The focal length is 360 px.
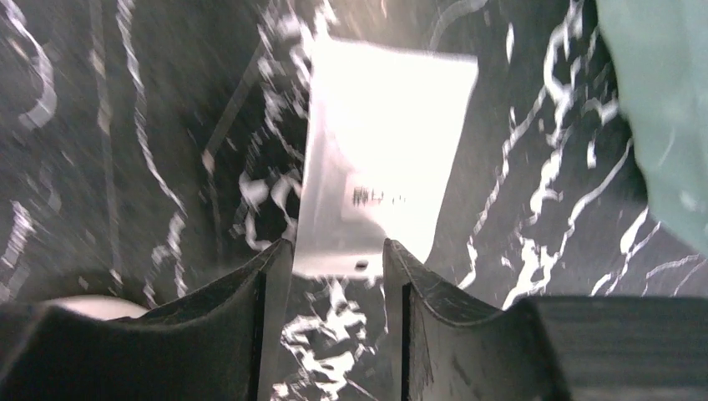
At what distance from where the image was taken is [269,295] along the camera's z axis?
4.02 inches

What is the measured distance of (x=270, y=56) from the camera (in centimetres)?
11.5

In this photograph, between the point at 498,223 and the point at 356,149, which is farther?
the point at 498,223

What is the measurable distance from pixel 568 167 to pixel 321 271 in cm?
12.0

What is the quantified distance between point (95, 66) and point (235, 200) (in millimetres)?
59

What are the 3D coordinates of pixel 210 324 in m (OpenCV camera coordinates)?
(-0.026, 0.021, 0.064)

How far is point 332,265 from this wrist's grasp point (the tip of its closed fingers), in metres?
0.014

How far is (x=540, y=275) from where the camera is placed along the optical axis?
19.2 cm

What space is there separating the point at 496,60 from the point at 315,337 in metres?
0.148

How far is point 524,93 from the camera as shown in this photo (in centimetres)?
13.9

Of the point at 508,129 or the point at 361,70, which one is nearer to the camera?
the point at 361,70

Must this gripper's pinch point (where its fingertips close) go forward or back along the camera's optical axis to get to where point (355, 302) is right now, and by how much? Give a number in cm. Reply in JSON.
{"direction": "forward", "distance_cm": 2.6}

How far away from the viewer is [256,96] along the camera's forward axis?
0.395ft

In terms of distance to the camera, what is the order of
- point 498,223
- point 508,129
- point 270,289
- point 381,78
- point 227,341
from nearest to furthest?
point 227,341 < point 270,289 < point 381,78 < point 508,129 < point 498,223

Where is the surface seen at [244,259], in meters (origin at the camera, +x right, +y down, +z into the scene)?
(-0.046, 0.023, 0.151)

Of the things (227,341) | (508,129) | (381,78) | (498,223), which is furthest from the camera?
(498,223)

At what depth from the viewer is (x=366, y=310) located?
0.179m

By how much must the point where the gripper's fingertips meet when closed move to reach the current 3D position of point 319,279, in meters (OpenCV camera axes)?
(-0.008, 0.016, 0.015)

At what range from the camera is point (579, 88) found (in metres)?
0.143

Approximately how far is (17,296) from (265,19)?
141mm

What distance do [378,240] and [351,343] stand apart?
6.7 cm

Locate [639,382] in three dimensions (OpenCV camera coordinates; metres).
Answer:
(0.023, 0.015, 0.029)

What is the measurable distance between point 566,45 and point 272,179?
0.120 meters

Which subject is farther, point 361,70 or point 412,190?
point 412,190

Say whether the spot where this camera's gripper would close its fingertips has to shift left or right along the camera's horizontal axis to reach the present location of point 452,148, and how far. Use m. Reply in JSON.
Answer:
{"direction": "right", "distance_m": 0.047}

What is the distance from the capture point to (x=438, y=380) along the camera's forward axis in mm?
60

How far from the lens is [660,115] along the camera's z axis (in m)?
0.118
